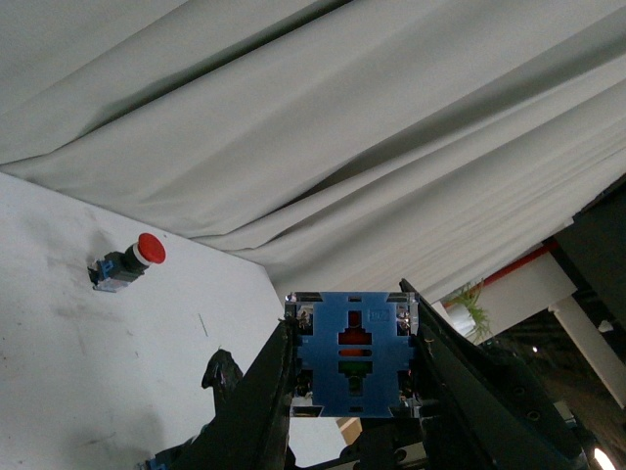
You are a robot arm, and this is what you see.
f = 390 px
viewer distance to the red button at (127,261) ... 41.4 cm.
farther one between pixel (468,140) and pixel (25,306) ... Pixel (468,140).
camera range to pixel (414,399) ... 9.0 cm.
